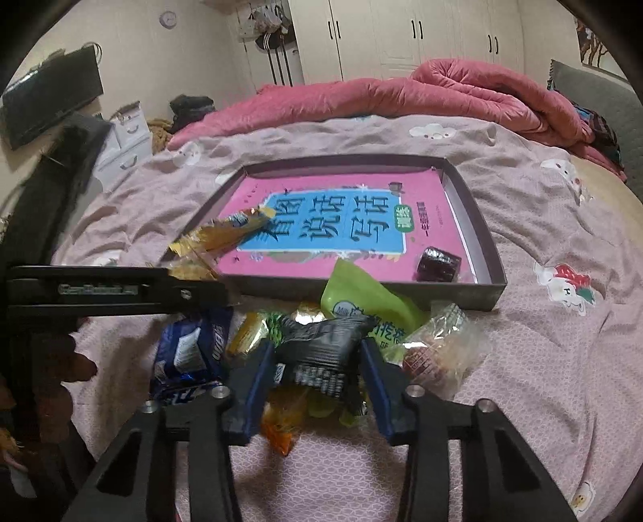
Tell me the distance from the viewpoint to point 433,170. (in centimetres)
27.7

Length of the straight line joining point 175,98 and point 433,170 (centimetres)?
239.8

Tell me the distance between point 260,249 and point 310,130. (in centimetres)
35.6

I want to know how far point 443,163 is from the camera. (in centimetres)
27.2

